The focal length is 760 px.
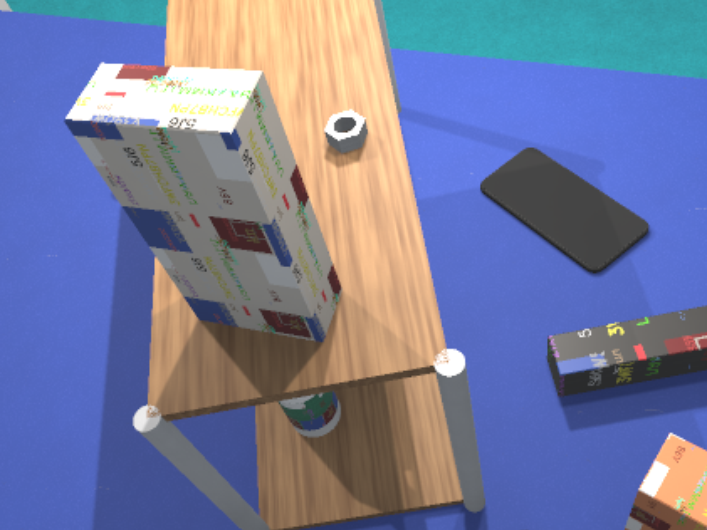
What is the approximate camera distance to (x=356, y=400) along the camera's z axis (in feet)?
2.258

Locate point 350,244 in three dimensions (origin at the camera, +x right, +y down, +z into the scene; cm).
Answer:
(-0.2, -1.3, 49.3)

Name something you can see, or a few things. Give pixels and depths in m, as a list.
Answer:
- box (664, 346): 0.628 m
- phone (565, 210): 0.768 m

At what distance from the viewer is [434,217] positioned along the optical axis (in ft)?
2.642

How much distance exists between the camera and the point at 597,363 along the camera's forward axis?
63.0 cm

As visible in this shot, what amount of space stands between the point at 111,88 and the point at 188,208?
66mm

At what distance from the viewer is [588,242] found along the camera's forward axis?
741 mm

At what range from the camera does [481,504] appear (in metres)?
0.608

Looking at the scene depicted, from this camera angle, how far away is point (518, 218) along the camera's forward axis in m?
0.780

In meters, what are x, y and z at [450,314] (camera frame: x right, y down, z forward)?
(0.093, 0.048, 0.733)

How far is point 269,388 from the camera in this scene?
44.2 cm

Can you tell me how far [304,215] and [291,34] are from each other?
285mm

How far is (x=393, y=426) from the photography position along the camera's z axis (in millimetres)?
666
